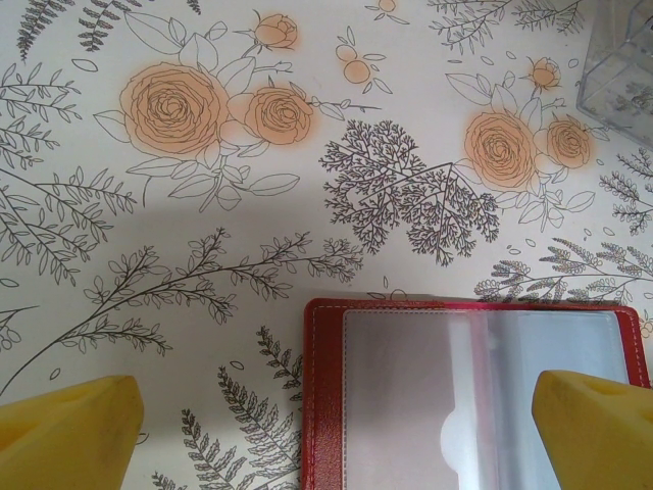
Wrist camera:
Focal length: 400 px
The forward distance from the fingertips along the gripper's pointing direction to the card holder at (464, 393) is 4.8 centimeters.
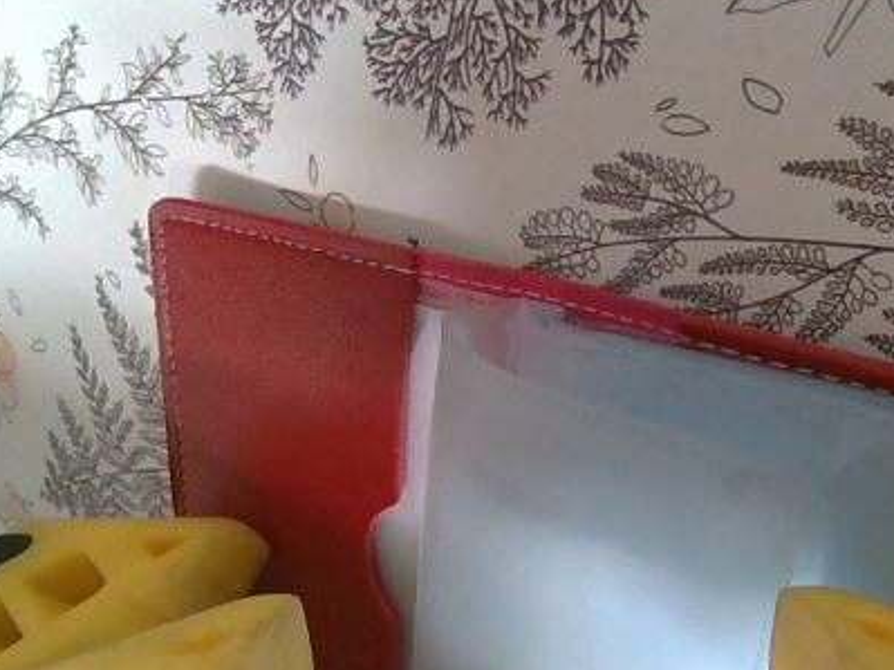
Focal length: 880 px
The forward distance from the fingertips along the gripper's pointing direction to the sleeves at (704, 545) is 1.9 centimeters.
